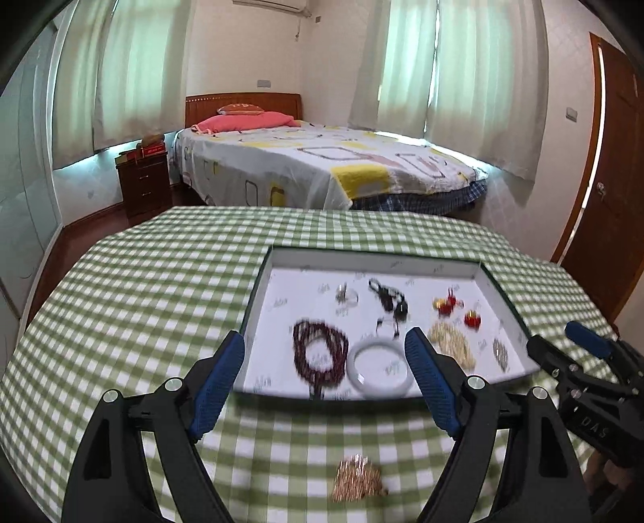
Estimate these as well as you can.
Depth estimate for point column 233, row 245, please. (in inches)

15.4 inches

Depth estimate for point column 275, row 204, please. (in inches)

30.7 inches

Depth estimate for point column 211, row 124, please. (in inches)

65.0 inches

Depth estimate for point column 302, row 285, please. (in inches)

12.6 inches

